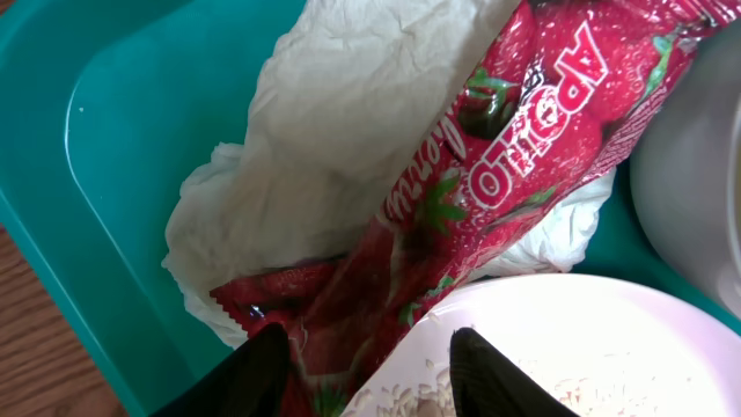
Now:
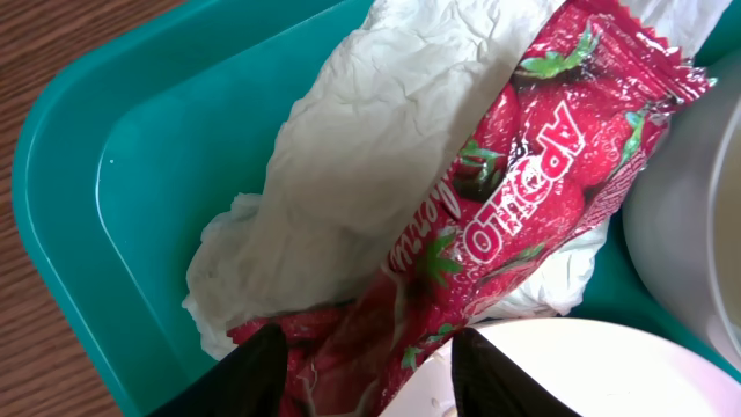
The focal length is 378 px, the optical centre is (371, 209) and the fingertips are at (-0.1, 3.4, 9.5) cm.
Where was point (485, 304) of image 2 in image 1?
[488, 255]
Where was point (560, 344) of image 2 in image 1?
[562, 301]
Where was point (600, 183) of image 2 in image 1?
[620, 119]
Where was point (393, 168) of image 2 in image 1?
[387, 108]
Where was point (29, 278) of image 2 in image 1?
out of view
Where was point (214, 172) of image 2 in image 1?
[193, 120]
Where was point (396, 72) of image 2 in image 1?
[391, 2]
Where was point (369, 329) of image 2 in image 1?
[363, 285]
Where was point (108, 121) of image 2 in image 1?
[74, 62]
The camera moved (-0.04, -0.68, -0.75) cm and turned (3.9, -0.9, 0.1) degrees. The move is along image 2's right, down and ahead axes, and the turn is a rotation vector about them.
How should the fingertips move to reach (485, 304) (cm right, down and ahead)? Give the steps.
Same point in image 1: (488, 255)
Lens distortion: small
With the camera's turn undone = (488, 255) rotated by (-3.9, 0.9, -0.1) degrees = (496, 281)
Parallax in y = 281 - 304 = -23 px
Pixels from centre = 281 - 209 = 72 px
Depth = (focal length × move down - pixels from centre × move ahead) / parallax = (378 × (-0.68) - 72 × (-0.75)) / (-23) = (-257.04 - (-54)) / (-23) = -203.04 / (-23) = 8.8 cm
Right of the camera = (x - centre x) × depth / focal length = (485 - 371) × 8.8 / 378 = 2.7 cm
Down from the camera = (y - centre y) × depth / focal length = (304 - 209) × 8.8 / 378 = 2.2 cm
Offset = (right, down, depth) - fingertips = (2.7, 2.2, 8.8) - (-0.1, 3.4, 9.5) = (2.8, -1.2, -0.7) cm
Would the fingertips close on that exact spot? maybe
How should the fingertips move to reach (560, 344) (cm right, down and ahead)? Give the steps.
Same point in image 1: (562, 301)
Lens distortion: small
With the camera's turn undone = (562, 301) rotated by (-3.9, 0.9, -0.1) degrees = (573, 329)
Parallax in y = 329 - 344 = -15 px
Pixels from centre = 329 - 209 = 120 px
Depth = (focal length × move down - pixels from centre × move ahead) / parallax = (378 × (-0.68) - 120 × (-0.75)) / (-15) = (-257.04 - (-90)) / (-15) = -167.04 / (-15) = 11.1 cm
Right of the camera = (x - centre x) × depth / focal length = (560 - 371) × 11.1 / 378 = 5.5 cm
Down from the camera = (y - centre y) × depth / focal length = (344 - 209) × 11.1 / 378 = 4.0 cm
Offset = (right, down, depth) - fingertips = (5.5, 4.0, 11.1) - (-0.1, 3.4, 9.5) = (5.6, 0.6, 1.6) cm
Would the fingertips close on that exact spot? no
